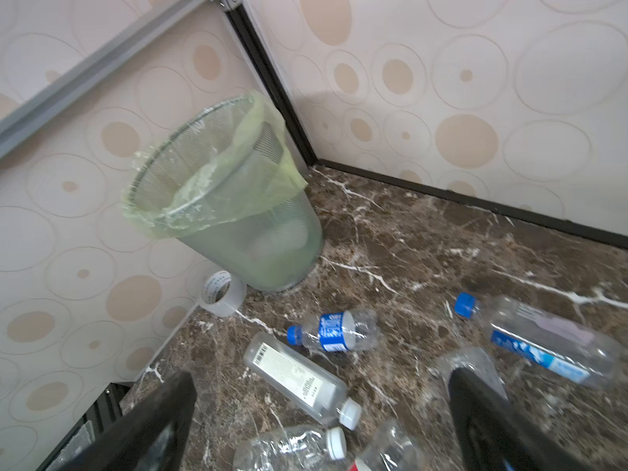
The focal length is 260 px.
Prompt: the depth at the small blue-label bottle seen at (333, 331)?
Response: That's 40.8 centimetres.

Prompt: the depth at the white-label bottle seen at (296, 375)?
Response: That's 39.5 centimetres.

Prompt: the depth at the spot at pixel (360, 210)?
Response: That's 59.3 centimetres.

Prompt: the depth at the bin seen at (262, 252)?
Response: That's 46.7 centimetres.

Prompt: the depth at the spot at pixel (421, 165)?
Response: That's 55.5 centimetres.

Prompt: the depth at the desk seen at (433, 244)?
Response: That's 47.7 centimetres.

